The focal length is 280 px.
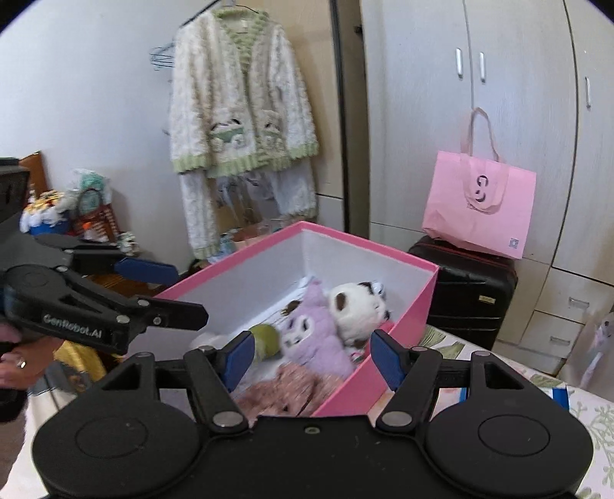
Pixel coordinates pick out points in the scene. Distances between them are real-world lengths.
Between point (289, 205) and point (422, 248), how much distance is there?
0.644m

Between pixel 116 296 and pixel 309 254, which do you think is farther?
pixel 309 254

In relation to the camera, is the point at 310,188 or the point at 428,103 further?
the point at 310,188

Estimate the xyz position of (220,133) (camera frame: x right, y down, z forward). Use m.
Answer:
(-0.298, -0.457, 0.830)

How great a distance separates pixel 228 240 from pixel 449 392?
1.096 metres

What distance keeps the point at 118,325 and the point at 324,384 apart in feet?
0.626

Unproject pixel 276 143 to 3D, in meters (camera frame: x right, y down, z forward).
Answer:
(-0.129, -0.483, 0.993)

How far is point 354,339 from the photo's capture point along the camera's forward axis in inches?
12.46

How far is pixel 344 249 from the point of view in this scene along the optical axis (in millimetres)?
370

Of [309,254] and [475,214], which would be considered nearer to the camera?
[309,254]

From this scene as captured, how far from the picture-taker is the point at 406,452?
0.046 m

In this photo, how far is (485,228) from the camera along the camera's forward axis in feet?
2.244

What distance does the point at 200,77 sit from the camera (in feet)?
2.312

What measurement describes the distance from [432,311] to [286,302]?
1.858ft

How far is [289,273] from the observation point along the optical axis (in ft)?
1.375

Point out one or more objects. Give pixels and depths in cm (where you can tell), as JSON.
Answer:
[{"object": "floral bed cover", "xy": [576, 414]}, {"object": "dark suitcase", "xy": [467, 295], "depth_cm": 71.9}, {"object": "panda plush", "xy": [356, 311], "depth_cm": 30.6}, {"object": "purple plush", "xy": [318, 341], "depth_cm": 28.7}]

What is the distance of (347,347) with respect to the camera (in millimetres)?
329

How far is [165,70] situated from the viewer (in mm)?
1039
